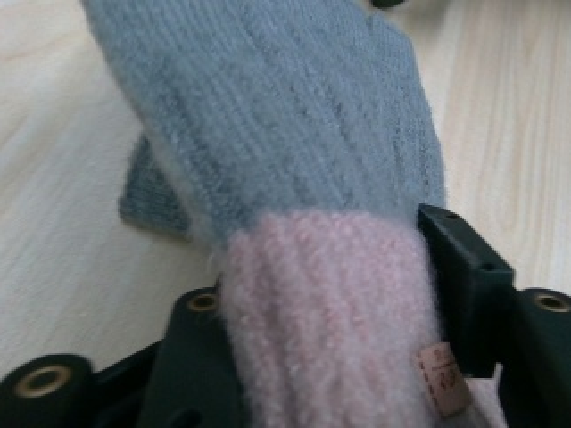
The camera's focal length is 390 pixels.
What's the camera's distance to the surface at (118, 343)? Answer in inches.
3.9 in.

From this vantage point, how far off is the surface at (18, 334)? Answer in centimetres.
9.5 cm.

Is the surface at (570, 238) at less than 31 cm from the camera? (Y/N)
Y.

